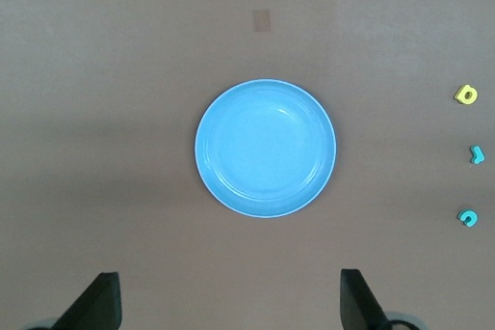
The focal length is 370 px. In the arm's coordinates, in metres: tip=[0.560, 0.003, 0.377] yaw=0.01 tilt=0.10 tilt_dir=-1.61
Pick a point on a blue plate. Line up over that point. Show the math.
Blue plate: at (265, 139)
Spot straight below the gripper: (250, 132)
Error right in the image ≈ 0.021 m
Error up in the image ≈ -0.010 m
Image right, in the arm's axes = (cos(yaw), sin(yaw)) = (cos(0.01), sin(0.01)) = (1.000, 0.010)
Image up, in the arm's axes = (-sin(yaw), cos(yaw)) = (-0.010, 1.000)
Move = error right × image right + error up × image up = 0.021 × (1.000, 0.010) + (-0.010) × (-0.010, 1.000) = (0.021, -0.010) m
Target = tip + move = (0.560, 0.003) + (0.021, -0.010) = (0.581, -0.007) m
Distance to move = √(0.021² + (-0.010)²) = 0.023 m
Lined up already (within 0.02 m)? 0.023 ≥ 0.02, so no
